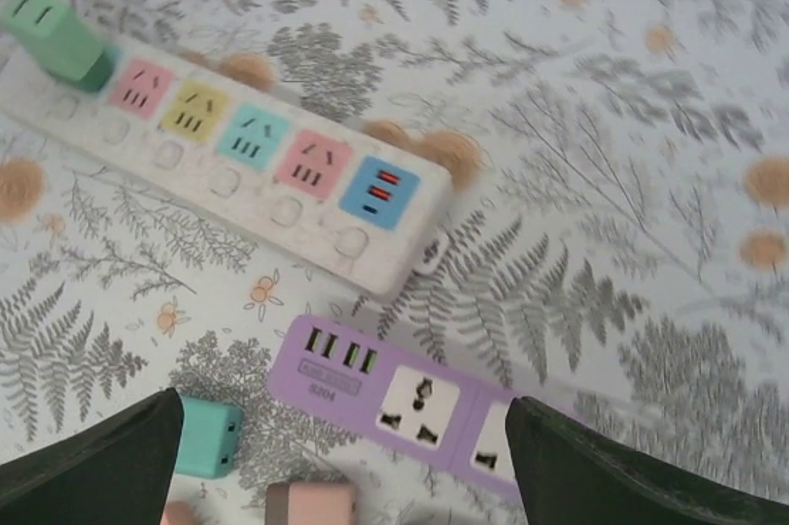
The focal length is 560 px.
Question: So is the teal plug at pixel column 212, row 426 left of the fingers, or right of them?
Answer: left

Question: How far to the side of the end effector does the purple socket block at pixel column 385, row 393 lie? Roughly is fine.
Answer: right by 2 cm

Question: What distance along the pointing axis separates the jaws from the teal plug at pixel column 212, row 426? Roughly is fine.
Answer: 7 cm

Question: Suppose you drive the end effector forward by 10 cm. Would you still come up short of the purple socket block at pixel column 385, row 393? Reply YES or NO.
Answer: NO

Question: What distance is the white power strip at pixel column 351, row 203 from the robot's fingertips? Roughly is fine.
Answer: 18 cm

